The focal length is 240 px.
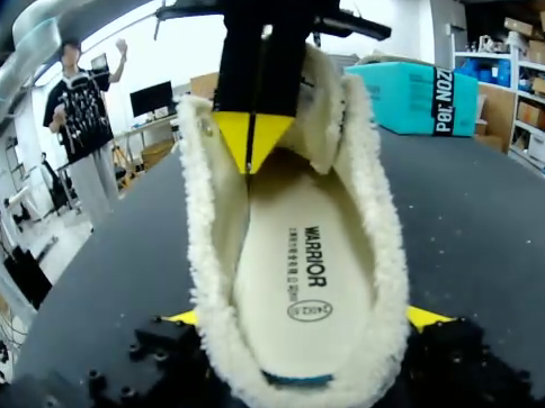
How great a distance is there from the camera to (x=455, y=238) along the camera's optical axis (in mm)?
133

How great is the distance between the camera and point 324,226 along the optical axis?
12.5 centimetres

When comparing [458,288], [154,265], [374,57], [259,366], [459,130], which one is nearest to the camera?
[259,366]

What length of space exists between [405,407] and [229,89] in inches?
6.59

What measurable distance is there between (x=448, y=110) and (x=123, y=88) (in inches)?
154.16

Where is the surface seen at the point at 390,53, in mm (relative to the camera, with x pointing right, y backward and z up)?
(1706, -2786, 2405)

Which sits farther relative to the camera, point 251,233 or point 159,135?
point 159,135

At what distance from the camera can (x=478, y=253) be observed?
4.51 inches

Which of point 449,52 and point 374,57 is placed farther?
point 449,52

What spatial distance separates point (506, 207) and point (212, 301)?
266 mm

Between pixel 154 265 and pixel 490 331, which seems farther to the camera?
pixel 154 265

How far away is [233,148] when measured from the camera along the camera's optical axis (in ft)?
0.41

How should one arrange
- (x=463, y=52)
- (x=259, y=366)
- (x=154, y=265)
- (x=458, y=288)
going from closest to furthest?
1. (x=259, y=366)
2. (x=458, y=288)
3. (x=154, y=265)
4. (x=463, y=52)

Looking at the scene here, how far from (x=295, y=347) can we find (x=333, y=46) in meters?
3.64

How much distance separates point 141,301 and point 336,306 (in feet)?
0.41

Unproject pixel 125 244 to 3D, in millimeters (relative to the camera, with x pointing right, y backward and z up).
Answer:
(-144, -194, -36)

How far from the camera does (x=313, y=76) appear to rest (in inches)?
4.60

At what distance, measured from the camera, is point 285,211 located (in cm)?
13.9

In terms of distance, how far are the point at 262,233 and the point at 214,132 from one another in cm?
6.0

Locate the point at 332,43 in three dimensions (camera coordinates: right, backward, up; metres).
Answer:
(0.760, -2.736, 2.332)

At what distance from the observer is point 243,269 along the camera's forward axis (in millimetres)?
107

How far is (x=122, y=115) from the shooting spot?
2.90 metres

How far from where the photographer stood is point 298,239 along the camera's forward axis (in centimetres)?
12.0
